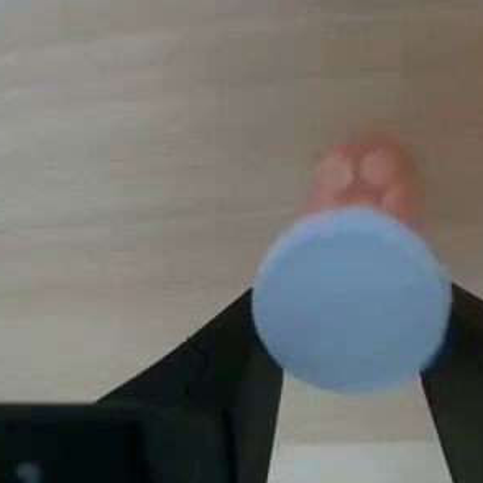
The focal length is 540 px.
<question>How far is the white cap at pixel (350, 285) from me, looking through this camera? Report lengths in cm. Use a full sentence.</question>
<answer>The camera is separated from the white cap at pixel (350, 285) by 7.1 cm.</answer>
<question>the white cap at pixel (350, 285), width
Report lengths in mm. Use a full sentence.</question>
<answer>Edge to edge, the white cap at pixel (350, 285) spans 26 mm.</answer>
